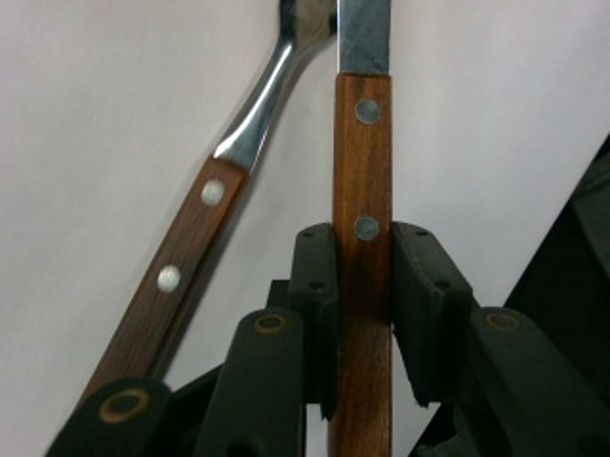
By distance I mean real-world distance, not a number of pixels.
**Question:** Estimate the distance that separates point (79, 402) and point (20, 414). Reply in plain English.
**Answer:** Estimated: 1.7 centimetres.

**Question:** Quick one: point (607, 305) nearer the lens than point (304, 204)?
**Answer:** no

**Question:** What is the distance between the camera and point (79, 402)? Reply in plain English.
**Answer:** I'd estimate 12.3 centimetres.

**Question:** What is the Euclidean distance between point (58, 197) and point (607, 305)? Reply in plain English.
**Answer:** Somewhere around 24.6 centimetres.

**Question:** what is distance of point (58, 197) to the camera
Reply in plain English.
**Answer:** Somewhere near 12.5 centimetres.

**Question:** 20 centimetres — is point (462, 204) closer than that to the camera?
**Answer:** yes

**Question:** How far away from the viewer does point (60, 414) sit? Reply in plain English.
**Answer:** It's 12.4 centimetres away.

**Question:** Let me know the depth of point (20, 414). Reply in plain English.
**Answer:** Approximately 12.3 centimetres.

